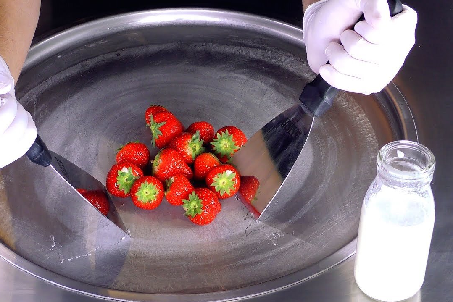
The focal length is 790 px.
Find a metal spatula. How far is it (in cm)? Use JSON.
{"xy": [39, 151], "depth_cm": 68.2}
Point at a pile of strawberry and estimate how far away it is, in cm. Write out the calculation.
Pixel: (178, 168)
Edge pixels: (80, 192), (254, 177)
Size in the image = √((254 − 80)² + (192 − 177)²) = 175 px
True size ≈ 16.2 cm
Distance from the camera = focal length × true size ÷ size in the image = 790 × 16.2 ÷ 175 = 73.1 cm
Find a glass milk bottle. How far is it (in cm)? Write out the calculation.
Pixel: (396, 223)
Edge pixels: (384, 300), (409, 141)
Size in the image = √((409 − 384)² + (300 − 141)²) = 161 px
True size ≈ 12.1 cm
Distance from the camera = focal length × true size ÷ size in the image = 790 × 12.1 ÷ 161 = 59.4 cm
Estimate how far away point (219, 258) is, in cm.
69.3
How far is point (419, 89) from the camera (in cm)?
80.8
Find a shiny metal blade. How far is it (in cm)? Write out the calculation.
Pixel: (274, 153)
Edge pixels: (246, 205), (299, 103)
Size in the image = √((299 − 246)² + (205 − 103)²) = 115 px
True size ≈ 10.8 cm
Distance from the camera = focal length × true size ÷ size in the image = 790 × 10.8 ÷ 115 = 74.2 cm
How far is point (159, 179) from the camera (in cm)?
73.0
